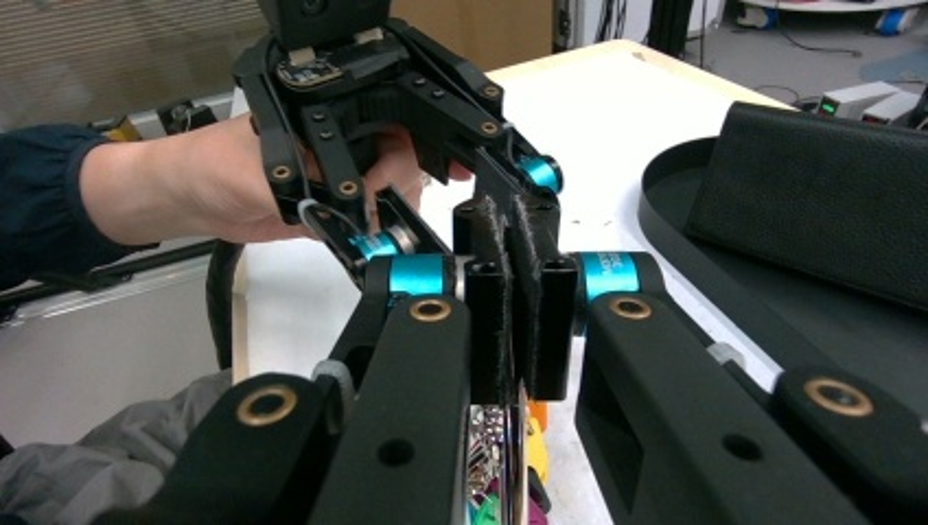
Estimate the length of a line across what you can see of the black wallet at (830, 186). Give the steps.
Actual span ≈ 9.5 cm
Edges: (804, 273), (852, 120)
Span in pixels = √((852 - 804)² + (273 - 120)²) = 160 px
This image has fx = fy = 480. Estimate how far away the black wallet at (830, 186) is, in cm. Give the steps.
Distance = focal length · actual span / span in pixels = 480 · 9.5 / 160 = 28.5 cm
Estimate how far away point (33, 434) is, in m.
1.162
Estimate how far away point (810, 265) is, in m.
0.300
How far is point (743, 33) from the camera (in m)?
2.430
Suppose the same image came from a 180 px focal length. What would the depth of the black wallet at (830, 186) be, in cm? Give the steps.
Distance = focal length · actual span / span in pixels = 180 · 9.5 / 160 = 10.7 cm
